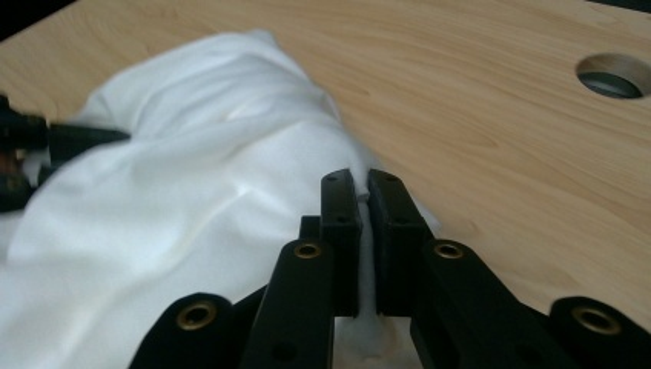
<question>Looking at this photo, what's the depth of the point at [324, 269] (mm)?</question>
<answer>65 millimetres or so.</answer>
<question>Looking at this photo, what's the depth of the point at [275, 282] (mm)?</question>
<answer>62 millimetres or so.</answer>
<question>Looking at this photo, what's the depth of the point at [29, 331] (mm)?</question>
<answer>148 millimetres or so.</answer>
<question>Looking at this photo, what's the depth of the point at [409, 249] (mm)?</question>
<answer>77 millimetres or so.</answer>
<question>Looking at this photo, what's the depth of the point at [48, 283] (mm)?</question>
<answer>163 millimetres or so.</answer>
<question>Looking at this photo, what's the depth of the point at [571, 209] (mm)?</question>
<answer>185 millimetres or so.</answer>
